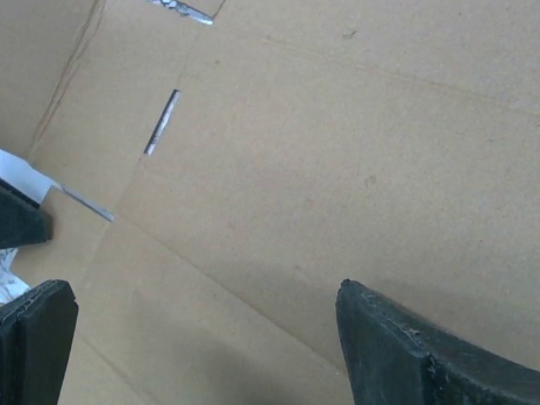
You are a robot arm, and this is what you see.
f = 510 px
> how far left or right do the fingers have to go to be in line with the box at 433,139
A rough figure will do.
right by 7 centimeters
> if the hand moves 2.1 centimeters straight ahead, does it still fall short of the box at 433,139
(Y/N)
Y
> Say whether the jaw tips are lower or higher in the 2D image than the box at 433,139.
lower
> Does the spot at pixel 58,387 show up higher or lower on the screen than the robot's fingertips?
lower
